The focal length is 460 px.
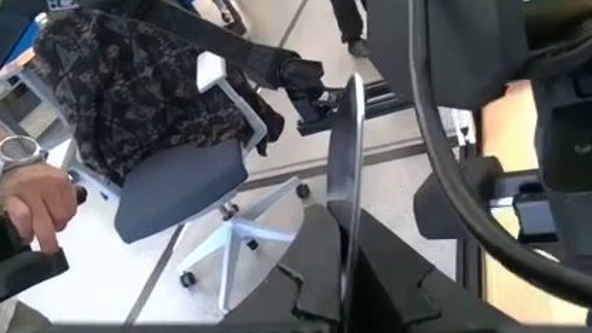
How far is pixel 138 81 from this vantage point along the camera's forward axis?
1642 mm

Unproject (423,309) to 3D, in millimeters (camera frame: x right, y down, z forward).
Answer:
(17, 19, 63)

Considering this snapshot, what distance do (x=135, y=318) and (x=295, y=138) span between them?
3.678ft

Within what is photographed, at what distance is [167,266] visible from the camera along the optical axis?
217.6 cm

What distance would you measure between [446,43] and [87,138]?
172.1cm

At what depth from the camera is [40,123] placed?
12.114 ft

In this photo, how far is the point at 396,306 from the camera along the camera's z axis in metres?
0.066

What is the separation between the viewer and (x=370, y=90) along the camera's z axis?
2.374 feet

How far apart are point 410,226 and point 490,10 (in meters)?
1.572

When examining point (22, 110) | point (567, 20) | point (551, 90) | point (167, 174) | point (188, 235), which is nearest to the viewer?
point (567, 20)

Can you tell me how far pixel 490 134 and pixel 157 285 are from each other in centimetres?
187.7

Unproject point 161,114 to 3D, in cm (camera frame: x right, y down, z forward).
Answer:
(-50.2, -19.5, 172.4)

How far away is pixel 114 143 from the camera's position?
5.684 feet

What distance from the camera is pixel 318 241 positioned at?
0.280 ft

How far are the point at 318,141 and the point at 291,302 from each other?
7.305 feet

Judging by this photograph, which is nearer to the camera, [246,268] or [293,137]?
[246,268]

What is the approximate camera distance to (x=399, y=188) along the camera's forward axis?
1809 mm

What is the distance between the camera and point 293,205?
200.4 centimetres

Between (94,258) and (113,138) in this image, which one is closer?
(113,138)

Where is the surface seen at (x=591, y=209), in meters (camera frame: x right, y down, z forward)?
(0.109, 0.016, 0.168)

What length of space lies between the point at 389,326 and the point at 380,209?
1740 millimetres

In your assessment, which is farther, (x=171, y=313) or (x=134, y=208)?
(x=171, y=313)

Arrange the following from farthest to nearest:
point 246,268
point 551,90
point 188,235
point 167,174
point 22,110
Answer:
1. point 22,110
2. point 188,235
3. point 246,268
4. point 167,174
5. point 551,90
